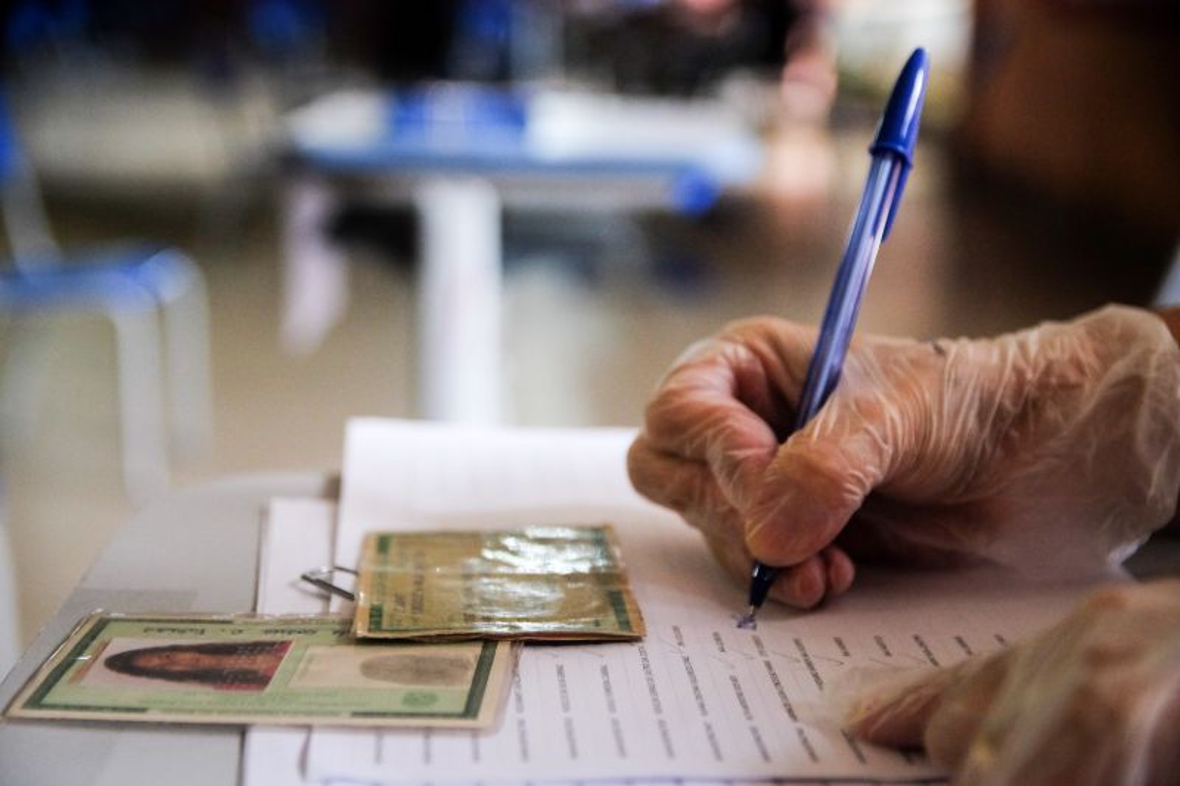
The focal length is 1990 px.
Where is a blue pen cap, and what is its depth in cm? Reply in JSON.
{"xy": [903, 121], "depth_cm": 51.9}
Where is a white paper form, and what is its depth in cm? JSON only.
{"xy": [685, 645], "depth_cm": 50.0}
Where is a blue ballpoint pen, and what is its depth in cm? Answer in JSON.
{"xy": [859, 261], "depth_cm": 52.7}
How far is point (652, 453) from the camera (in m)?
0.569
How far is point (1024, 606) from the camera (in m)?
0.529
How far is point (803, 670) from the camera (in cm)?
48.7
